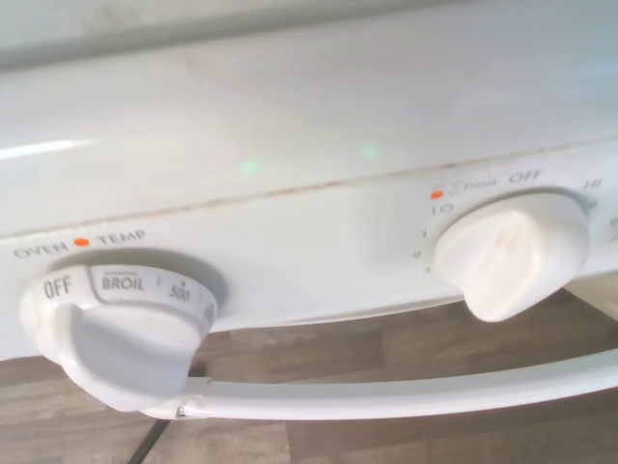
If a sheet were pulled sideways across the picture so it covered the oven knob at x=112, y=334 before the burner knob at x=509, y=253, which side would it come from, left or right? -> left
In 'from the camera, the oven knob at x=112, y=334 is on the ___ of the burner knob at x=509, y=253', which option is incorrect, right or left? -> right
